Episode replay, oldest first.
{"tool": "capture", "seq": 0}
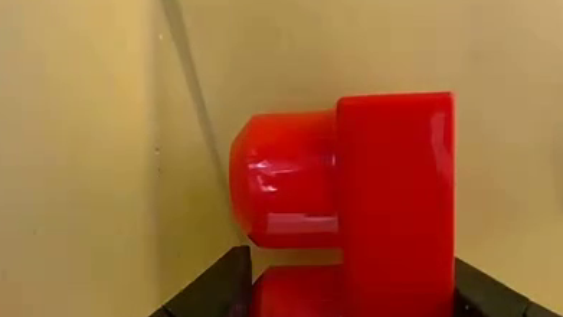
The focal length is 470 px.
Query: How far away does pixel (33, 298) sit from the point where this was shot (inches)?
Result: about 4.6 inches
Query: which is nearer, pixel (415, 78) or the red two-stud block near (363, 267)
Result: the red two-stud block near (363, 267)
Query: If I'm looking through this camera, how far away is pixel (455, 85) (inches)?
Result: about 4.4 inches
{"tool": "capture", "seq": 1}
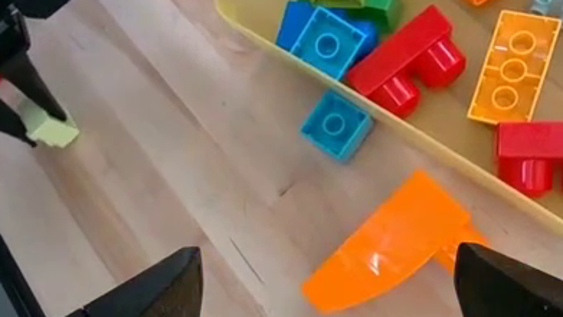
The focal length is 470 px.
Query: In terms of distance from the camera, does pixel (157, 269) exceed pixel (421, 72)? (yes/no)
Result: no
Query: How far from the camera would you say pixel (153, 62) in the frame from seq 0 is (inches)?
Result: about 4.4 inches
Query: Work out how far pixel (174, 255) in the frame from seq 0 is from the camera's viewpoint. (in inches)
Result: about 4.5 inches
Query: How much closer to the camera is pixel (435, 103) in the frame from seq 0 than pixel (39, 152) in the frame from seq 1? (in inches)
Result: 12.2 inches
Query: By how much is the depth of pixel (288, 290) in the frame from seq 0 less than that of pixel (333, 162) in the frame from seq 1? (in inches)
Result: 8.2 inches
